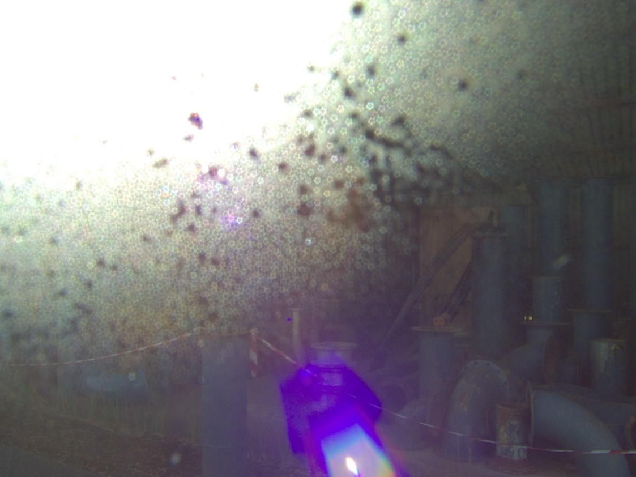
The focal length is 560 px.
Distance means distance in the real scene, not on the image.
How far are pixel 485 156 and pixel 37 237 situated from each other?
1113 cm

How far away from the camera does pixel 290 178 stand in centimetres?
1784

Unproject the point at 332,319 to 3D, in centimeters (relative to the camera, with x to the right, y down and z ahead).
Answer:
(25, 152, 1094)

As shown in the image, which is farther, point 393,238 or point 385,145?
point 393,238

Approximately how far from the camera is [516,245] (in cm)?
709

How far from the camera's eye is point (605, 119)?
12.4 metres

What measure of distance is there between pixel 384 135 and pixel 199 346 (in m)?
7.91

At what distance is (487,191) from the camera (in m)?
17.9

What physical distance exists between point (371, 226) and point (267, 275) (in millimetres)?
4069

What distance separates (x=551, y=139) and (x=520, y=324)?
7.92 m

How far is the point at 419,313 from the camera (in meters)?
11.9

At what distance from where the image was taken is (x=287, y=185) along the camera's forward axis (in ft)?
62.5

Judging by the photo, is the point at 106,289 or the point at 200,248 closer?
the point at 106,289

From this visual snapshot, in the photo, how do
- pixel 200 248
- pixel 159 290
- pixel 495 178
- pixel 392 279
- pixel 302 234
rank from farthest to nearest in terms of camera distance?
pixel 302 234, pixel 392 279, pixel 495 178, pixel 200 248, pixel 159 290

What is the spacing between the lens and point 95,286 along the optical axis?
6559 mm

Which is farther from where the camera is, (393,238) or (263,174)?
(393,238)

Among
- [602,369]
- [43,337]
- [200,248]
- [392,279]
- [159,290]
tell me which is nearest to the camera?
[602,369]

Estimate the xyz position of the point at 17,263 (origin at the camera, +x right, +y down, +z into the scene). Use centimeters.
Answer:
(-619, 48, 1086)

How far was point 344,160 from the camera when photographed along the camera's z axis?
52.1 ft

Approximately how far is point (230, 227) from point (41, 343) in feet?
49.3

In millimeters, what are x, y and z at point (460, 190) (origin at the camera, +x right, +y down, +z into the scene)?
(4429, -1454, 18244)

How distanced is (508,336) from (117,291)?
457 centimetres

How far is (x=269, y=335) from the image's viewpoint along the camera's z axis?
7.86 meters
